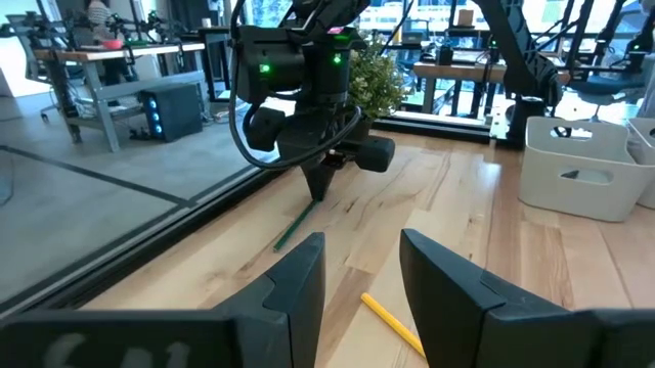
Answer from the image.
teal-green stick (x, y) = <295, 225>
the spot at <450, 218> compared to the spot at <170, 117>, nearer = spot at <450, 218>
